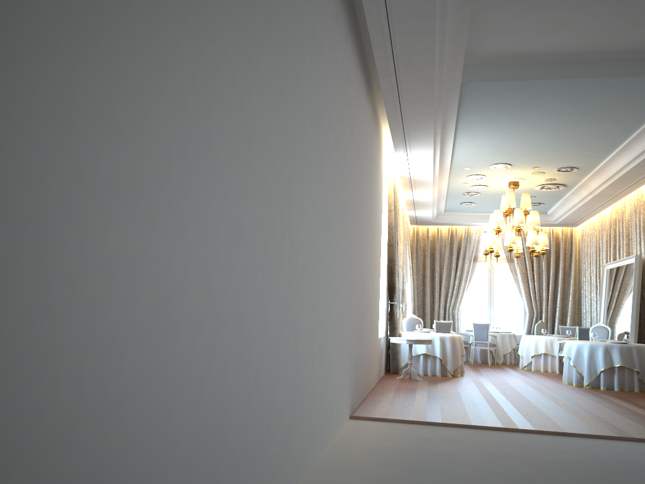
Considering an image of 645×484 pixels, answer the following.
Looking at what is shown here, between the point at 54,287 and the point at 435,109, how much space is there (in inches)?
286

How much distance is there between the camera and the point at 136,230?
5.64 feet

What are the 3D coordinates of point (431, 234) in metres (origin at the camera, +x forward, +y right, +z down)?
(17.84, 3.47, -0.23)

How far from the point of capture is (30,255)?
127 centimetres

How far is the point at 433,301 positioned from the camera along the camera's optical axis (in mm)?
17528

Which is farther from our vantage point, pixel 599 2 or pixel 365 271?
pixel 365 271

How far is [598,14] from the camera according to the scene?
6169mm

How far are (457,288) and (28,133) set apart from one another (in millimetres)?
16723

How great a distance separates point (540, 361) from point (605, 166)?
5065mm

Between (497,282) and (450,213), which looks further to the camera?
(497,282)

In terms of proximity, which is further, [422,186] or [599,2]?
[422,186]

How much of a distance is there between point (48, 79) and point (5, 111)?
167mm

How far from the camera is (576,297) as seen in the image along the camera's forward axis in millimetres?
16778

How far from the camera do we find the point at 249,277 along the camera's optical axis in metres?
2.79

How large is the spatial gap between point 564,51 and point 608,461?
15.9 ft

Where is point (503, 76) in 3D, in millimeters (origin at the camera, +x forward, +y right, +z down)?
(7440, 2412, -2202)

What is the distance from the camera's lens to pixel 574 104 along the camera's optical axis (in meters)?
8.13

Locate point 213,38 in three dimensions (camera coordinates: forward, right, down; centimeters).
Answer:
(228, -45, -83)

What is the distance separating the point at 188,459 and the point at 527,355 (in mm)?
13045

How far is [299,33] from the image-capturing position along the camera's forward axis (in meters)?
3.73

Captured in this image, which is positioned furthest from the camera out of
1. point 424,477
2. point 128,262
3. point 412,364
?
point 412,364

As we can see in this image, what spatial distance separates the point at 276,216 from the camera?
3.27 meters

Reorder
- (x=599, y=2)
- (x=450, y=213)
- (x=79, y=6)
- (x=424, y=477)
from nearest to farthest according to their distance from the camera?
(x=79, y=6) < (x=424, y=477) < (x=599, y=2) < (x=450, y=213)
